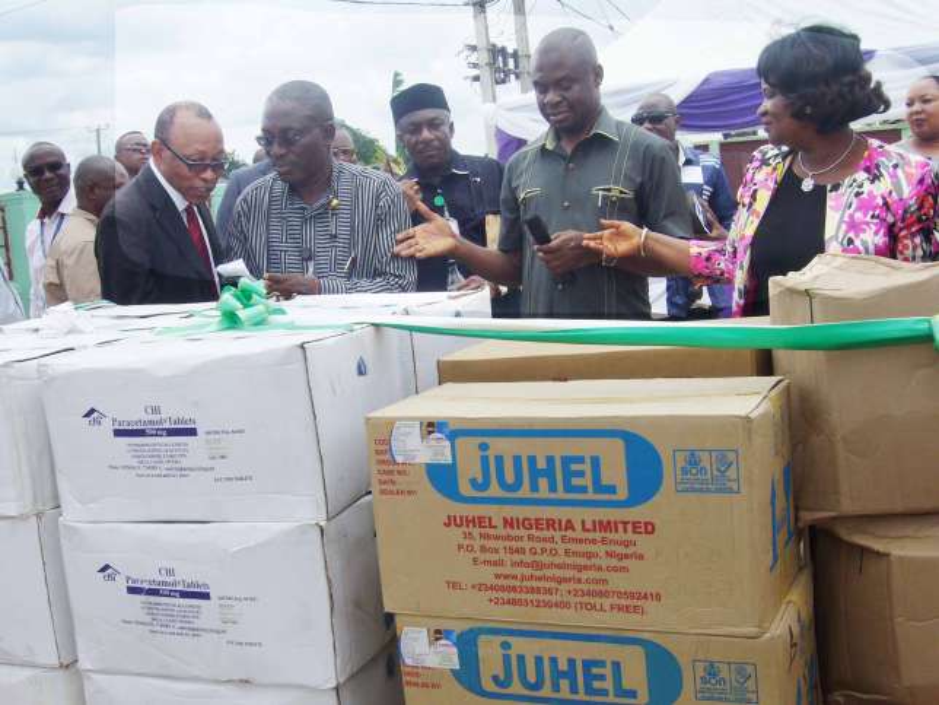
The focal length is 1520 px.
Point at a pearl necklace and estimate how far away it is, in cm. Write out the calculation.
Position in the image: (812, 174)
Endpoints: (802, 181), (856, 140)
Size in the image = √((856 − 802)² + (181 − 140)²) = 68 px
Real size ≈ 11.8 cm
Distance = focal length × real size / size in the image = 1520 × 11.8 / 68 = 263.8 cm
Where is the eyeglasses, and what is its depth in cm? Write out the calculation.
Position in the image: (287, 136)
Endpoints: (258, 145), (331, 123)
Size in the image = √((331 − 258)² + (145 − 123)²) = 76 px
Real size ≈ 16.3 cm
Distance = focal length × real size / size in the image = 1520 × 16.3 / 76 = 326.0 cm
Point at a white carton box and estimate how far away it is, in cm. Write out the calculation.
Position in the image: (222, 424)
Endpoints: (53, 447), (411, 391)
Size in the image = √((411 − 53)² + (447 − 391)²) = 362 px
Real size ≈ 53.7 cm
Distance = focal length × real size / size in the image = 1520 × 53.7 / 362 = 225.5 cm
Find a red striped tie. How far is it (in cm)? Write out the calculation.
Position in the image: (197, 235)
Endpoints: (187, 206), (210, 272)
Size in the image = √((210 − 187)² + (272 − 206)²) = 70 px
Real size ≈ 15.6 cm
Distance = focal length × real size / size in the image = 1520 × 15.6 / 70 = 338.7 cm
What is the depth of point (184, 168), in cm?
333.5
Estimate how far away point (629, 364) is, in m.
2.291
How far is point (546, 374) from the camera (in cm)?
233.2
